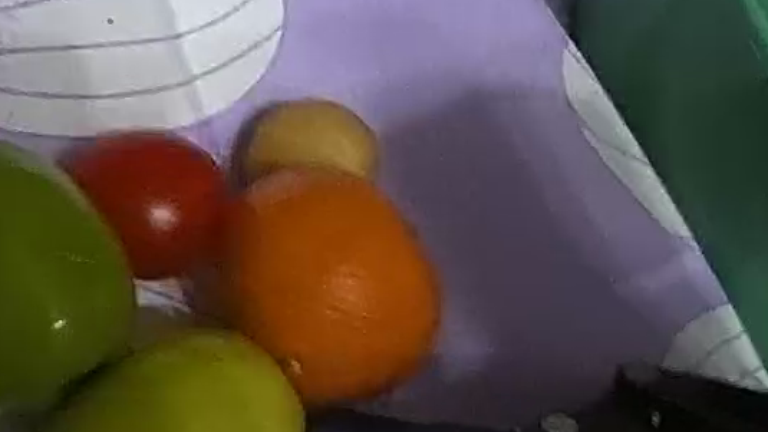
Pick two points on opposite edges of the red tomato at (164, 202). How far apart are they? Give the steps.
True span ≈ 2.7 cm
Opposite edges: (121, 134), (204, 263)
Span in the image = sqrt((204 - 121)^2 + (263 - 134)^2) = 153 px
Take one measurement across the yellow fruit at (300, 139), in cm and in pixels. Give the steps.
True span ≈ 2.6 cm
Opposite edges: (245, 141), (375, 137)
Span in the image = sqrt((375 - 245)^2 + (141 - 137)^2) = 130 px
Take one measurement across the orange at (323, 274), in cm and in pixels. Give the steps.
True span ≈ 4.1 cm
Opposite edges: (246, 191), (412, 371)
Span in the image = sqrt((412 - 246)^2 + (371 - 191)^2) = 245 px
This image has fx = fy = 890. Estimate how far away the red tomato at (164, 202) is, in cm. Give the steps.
Distance = focal length * true span / span in the image = 890 * 2.7 / 153 = 15.7 cm
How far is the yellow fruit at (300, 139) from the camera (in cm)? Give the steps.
Distance = focal length * true span / span in the image = 890 * 2.6 / 130 = 17.8 cm
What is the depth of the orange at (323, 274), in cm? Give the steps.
Distance = focal length * true span / span in the image = 890 * 4.1 / 245 = 14.9 cm
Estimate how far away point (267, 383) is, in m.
0.133
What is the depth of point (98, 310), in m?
0.130
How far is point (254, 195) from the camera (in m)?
0.148
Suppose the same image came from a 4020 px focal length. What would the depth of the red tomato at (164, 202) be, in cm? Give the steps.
Distance = focal length * true span / span in the image = 4020 * 2.7 / 153 = 70.9 cm
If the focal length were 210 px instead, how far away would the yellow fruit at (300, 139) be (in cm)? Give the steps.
Distance = focal length * true span / span in the image = 210 * 2.6 / 130 = 4.2 cm
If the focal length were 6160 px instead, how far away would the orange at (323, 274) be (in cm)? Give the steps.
Distance = focal length * true span / span in the image = 6160 * 4.1 / 245 = 103.1 cm
